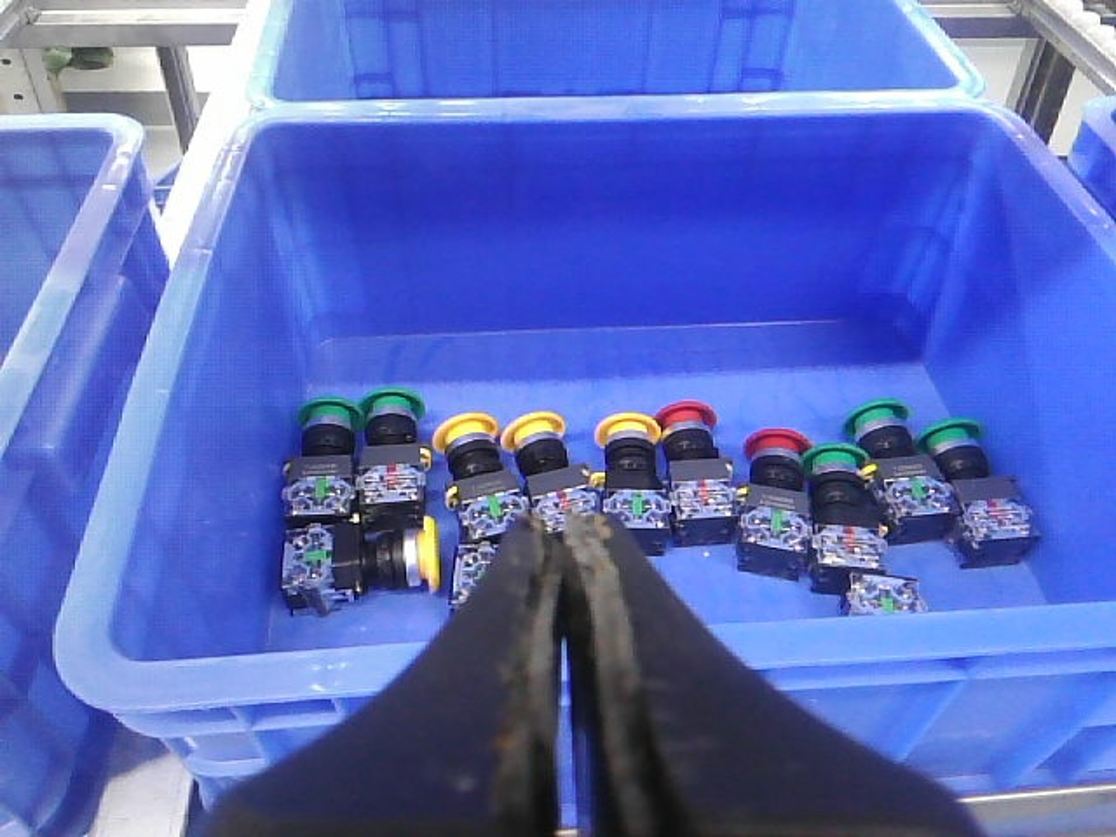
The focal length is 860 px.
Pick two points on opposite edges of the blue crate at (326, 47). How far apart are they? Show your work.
True size ≈ 41.9 cm
Edges: (258, 52), (952, 43)
Apparent size = √((952 − 258)² + (52 − 43)²) = 694 px
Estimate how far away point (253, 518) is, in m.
0.405
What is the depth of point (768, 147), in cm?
48.4
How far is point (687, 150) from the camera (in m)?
0.480
